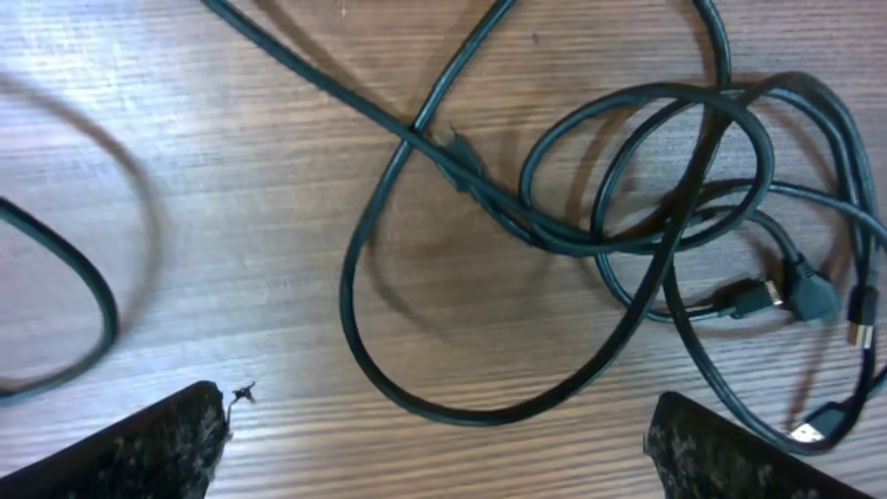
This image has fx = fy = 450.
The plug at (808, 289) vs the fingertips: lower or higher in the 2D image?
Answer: Higher.
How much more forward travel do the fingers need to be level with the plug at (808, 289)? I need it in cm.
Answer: 12.7 cm.
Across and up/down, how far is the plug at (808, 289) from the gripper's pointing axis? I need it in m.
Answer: Right by 0.189 m and down by 0.046 m.
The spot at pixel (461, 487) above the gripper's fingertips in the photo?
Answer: No.
